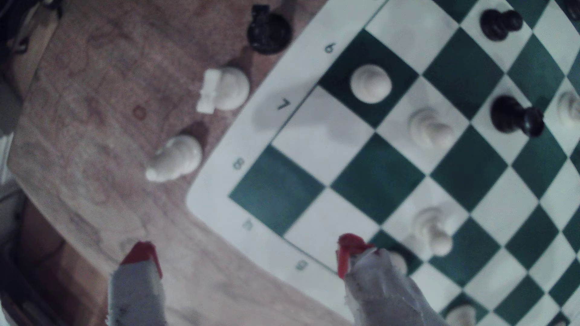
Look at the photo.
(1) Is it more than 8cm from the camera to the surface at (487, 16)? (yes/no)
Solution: yes
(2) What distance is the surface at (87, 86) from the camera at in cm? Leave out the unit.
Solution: 18.1
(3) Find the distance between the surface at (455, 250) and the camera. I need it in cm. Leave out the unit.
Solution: 19.6
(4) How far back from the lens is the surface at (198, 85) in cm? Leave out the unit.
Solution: 18.1
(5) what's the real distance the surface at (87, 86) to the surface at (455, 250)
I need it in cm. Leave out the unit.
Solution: 23.8
